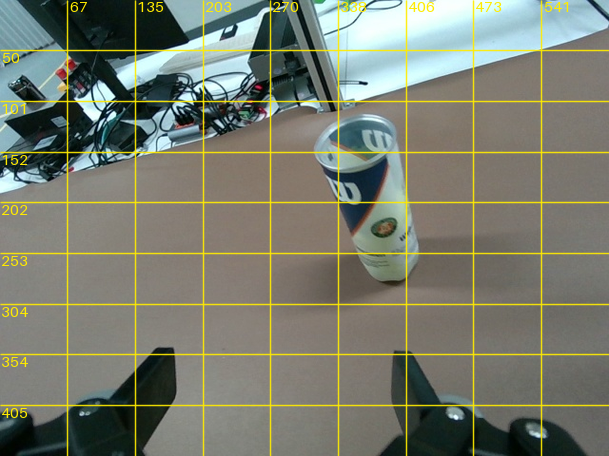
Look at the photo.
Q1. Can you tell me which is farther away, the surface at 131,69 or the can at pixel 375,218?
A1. The surface at 131,69

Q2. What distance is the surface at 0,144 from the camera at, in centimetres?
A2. Roughly 121.2 cm

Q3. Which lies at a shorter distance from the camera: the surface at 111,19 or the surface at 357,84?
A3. The surface at 357,84

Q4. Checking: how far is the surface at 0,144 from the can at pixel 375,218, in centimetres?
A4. Roughly 140.1 cm

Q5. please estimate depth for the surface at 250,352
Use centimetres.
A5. Roughly 48.1 cm

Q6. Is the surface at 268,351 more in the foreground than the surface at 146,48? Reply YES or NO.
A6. YES

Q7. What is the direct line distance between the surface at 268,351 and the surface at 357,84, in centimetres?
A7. Roughly 59.3 cm

